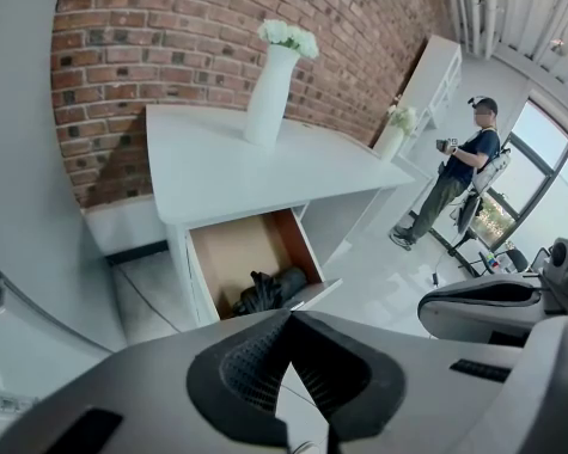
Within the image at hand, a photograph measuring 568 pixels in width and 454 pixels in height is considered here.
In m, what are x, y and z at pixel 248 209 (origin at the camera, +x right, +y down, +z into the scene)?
(-0.053, -0.026, 0.263)

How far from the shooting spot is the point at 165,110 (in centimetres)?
45.9

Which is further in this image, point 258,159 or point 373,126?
point 373,126

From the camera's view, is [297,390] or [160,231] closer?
[297,390]

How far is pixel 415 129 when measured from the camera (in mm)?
1303

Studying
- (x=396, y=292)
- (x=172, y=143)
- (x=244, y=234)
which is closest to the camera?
(x=172, y=143)

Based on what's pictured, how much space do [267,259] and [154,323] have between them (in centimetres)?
64.4

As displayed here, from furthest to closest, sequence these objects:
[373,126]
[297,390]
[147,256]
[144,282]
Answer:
[373,126] > [147,256] > [144,282] > [297,390]

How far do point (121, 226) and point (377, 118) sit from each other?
199.2 cm

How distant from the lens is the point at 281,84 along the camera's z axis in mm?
351

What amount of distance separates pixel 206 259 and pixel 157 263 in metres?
0.651

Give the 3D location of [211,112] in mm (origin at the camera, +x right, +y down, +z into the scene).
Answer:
(-262, -407, 555)

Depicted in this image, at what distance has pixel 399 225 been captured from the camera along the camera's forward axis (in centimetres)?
211.5

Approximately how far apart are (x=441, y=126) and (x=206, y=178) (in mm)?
3032

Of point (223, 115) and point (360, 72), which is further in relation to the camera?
point (360, 72)

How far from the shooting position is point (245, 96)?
2.191ft

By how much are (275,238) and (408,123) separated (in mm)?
939

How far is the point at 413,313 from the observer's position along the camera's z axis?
45.87 inches

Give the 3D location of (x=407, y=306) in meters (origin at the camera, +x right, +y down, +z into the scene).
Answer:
(0.971, 0.637, 1.201)

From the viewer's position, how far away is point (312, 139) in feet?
2.283

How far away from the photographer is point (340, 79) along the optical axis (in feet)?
2.818

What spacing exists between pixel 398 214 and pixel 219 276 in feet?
5.876

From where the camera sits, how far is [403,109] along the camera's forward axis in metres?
0.751
